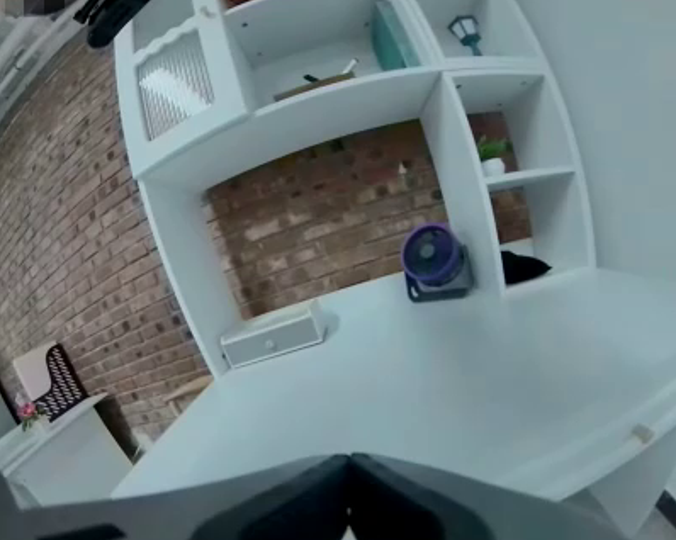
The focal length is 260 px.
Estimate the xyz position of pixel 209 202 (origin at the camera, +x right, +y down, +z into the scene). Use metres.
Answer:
(-0.415, -0.228, 0.806)

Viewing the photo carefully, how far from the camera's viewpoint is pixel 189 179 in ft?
2.08

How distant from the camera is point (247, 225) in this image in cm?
81.1

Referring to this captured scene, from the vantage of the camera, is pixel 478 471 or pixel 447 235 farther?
pixel 447 235

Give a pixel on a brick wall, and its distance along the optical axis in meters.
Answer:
[316, 226], 0.808 meters

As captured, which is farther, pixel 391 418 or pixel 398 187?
pixel 398 187

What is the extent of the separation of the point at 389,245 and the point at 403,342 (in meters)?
0.42

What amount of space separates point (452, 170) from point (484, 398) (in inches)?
21.34

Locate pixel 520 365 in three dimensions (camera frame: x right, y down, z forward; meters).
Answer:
(0.227, 0.111, 0.259)

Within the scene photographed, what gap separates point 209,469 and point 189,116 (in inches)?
25.11

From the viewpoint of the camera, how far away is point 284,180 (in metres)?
0.80

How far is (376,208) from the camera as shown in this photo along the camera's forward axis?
79.9 cm

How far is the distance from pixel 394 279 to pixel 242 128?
538mm

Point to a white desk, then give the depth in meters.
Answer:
(486, 377), 0.263 meters

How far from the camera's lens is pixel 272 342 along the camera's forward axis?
56.8 centimetres

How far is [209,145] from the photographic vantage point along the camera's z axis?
52.6 centimetres

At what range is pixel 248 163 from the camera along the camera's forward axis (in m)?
0.70

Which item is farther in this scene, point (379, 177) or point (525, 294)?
point (379, 177)

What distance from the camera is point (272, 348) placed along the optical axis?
1.868 feet
